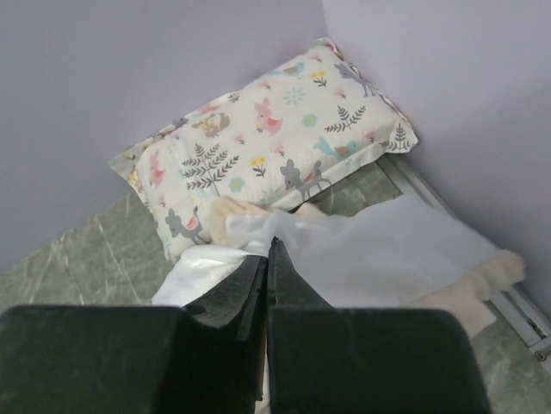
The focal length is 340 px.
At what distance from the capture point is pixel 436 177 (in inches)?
22.72

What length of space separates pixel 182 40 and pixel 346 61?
30.8cm

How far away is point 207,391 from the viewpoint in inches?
1.89

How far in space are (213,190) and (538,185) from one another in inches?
17.77

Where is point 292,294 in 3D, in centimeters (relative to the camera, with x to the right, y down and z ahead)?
(0.2, 2.3, 8.6)

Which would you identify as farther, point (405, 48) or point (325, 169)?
point (325, 169)

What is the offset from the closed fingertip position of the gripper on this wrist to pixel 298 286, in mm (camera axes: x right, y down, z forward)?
(10, 4, -57)

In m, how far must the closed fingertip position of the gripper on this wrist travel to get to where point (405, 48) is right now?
0.413

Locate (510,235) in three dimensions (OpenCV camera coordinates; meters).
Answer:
(0.318, 0.043, 0.468)

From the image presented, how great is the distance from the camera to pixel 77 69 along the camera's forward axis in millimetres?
521

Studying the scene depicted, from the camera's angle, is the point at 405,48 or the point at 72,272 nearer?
the point at 405,48

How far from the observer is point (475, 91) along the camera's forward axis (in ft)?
1.221

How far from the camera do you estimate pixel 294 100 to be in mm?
605

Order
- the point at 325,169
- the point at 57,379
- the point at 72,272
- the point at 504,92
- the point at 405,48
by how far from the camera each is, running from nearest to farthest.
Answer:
the point at 57,379 < the point at 504,92 < the point at 405,48 < the point at 325,169 < the point at 72,272

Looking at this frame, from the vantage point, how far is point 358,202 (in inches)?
23.61

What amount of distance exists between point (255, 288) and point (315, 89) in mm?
565

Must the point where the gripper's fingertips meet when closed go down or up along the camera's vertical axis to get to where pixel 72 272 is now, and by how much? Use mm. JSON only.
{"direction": "down", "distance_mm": 124}

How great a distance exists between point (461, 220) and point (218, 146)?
0.443m

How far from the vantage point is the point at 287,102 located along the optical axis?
0.607 meters

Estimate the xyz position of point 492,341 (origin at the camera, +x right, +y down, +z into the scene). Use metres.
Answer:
(0.292, 0.188, 0.464)

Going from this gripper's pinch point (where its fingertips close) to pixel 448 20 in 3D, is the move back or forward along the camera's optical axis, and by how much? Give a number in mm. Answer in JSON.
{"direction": "forward", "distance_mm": 201}

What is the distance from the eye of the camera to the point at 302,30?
2.104ft

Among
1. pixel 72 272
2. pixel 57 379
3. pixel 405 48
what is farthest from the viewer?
pixel 72 272

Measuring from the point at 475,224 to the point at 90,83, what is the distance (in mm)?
665

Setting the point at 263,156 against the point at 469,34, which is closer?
the point at 469,34

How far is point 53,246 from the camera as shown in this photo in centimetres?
75.8
